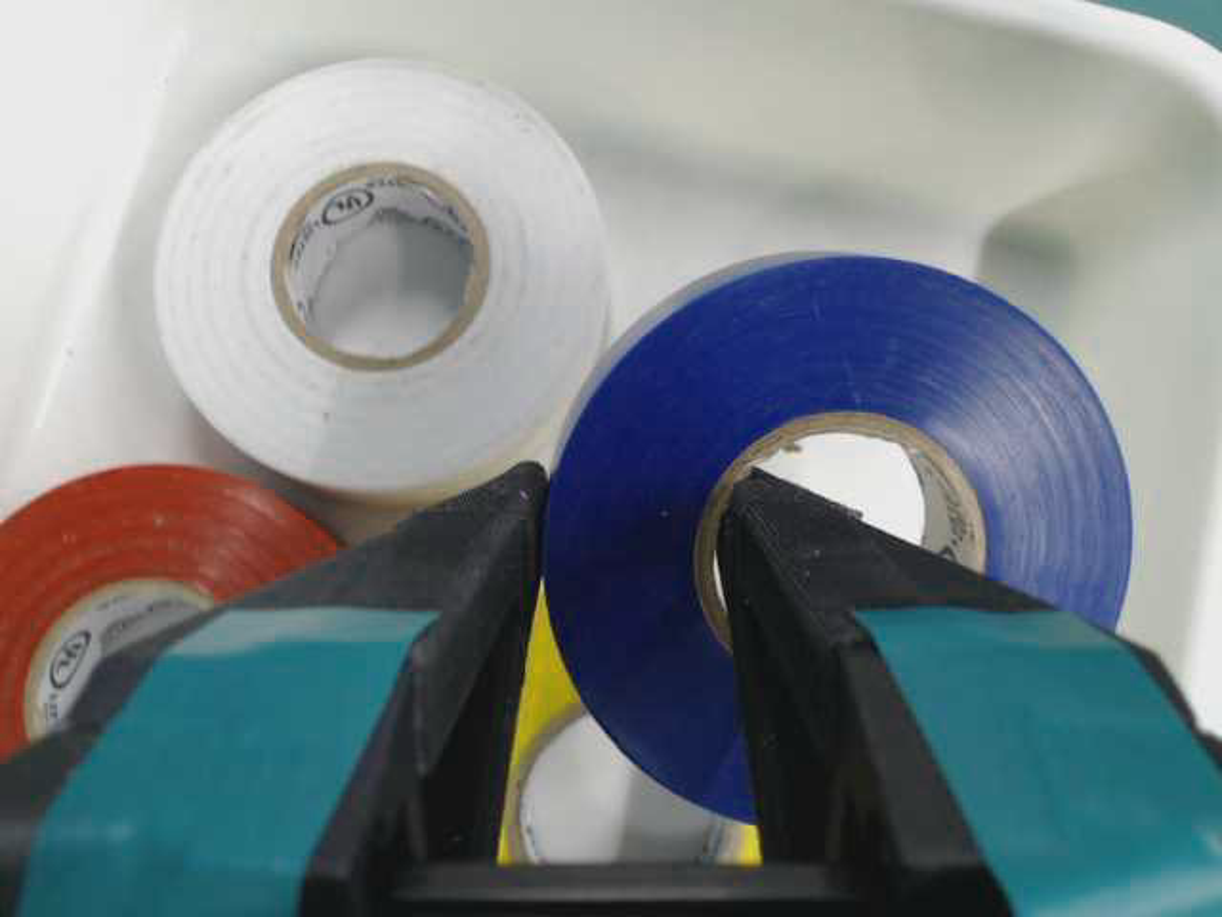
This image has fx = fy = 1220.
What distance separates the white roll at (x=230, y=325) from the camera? Roughly 20 centimetres.
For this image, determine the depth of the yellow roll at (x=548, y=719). I'd estimate 19 centimetres.
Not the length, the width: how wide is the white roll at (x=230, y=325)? Something like 8 centimetres.
